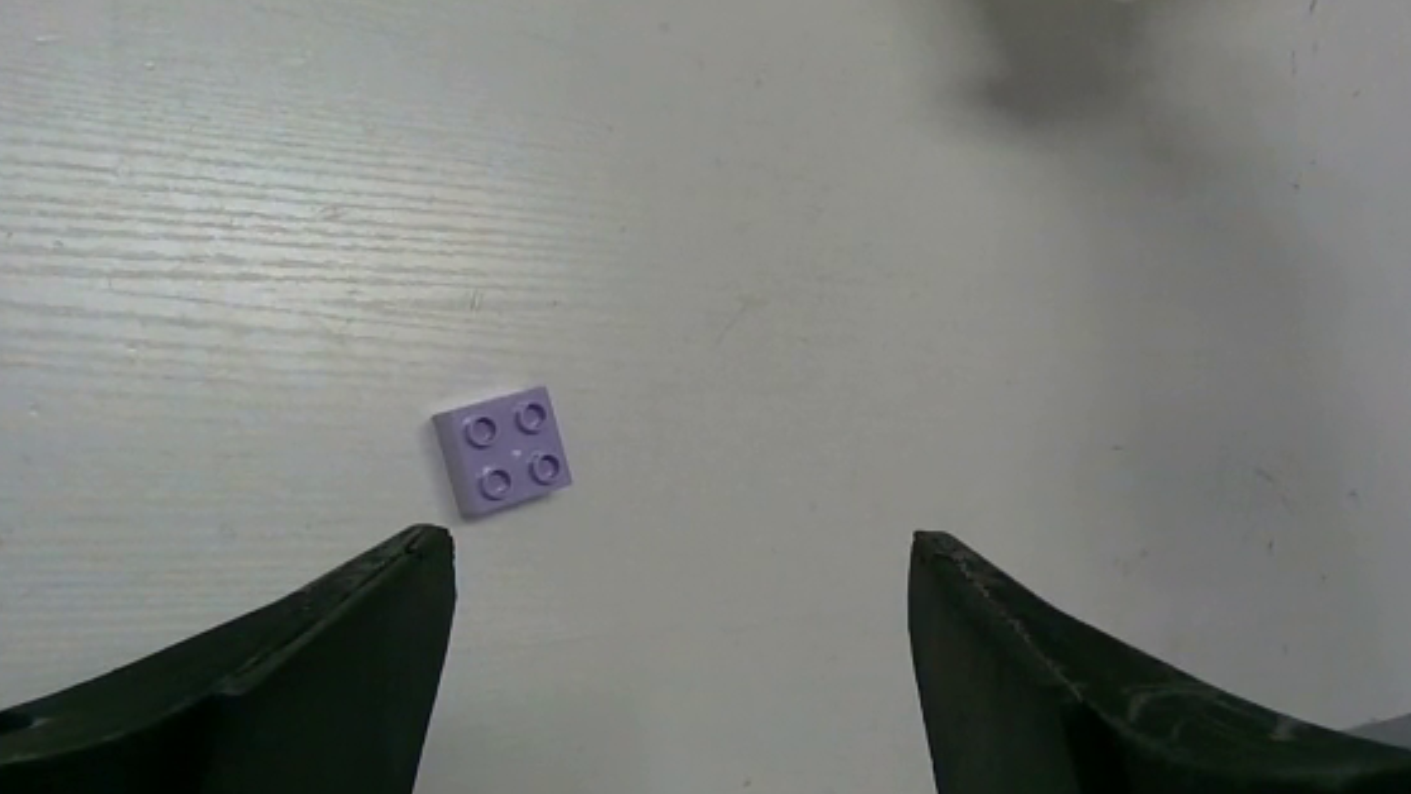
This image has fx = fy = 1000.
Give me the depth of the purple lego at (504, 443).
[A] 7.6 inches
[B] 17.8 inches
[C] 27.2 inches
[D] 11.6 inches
[D]
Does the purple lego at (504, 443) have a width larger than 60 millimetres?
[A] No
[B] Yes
[A]
